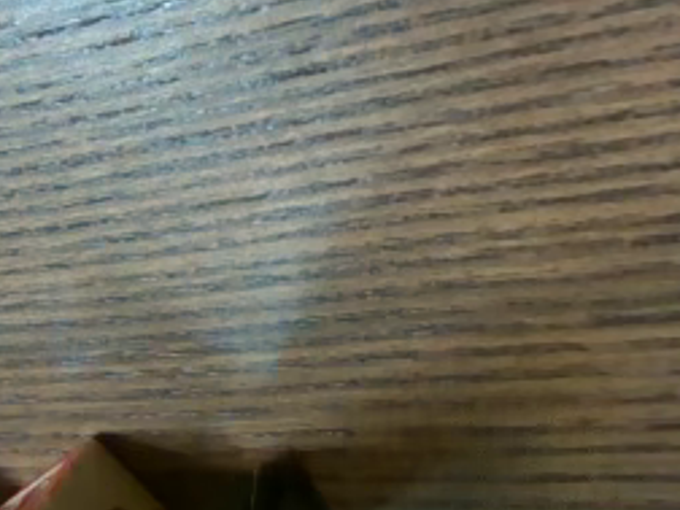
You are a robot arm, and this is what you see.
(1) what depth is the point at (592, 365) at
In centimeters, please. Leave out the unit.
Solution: 7.8
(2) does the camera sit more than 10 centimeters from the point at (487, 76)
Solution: No
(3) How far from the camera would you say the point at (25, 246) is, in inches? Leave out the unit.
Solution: 3.6
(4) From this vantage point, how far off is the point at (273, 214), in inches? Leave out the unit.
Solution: 3.1
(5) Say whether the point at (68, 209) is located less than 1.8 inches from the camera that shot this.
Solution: No
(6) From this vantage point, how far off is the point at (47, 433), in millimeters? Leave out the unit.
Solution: 105
